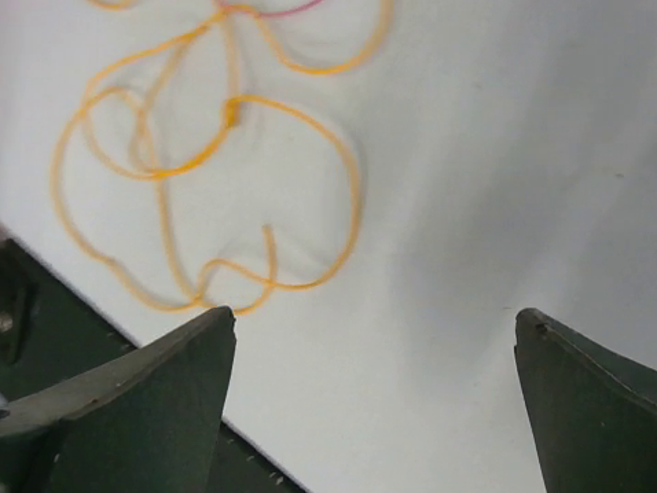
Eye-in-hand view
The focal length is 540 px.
[INFO] the surface at (24, 254) minus the surface at (554, 192) depth: 192 millimetres.
[INFO] the surface at (285, 164) minus the surface at (502, 282) depth: 49 millimetres.
[INFO] the surface at (275, 234) minus the surface at (509, 230) depth: 61 millimetres.
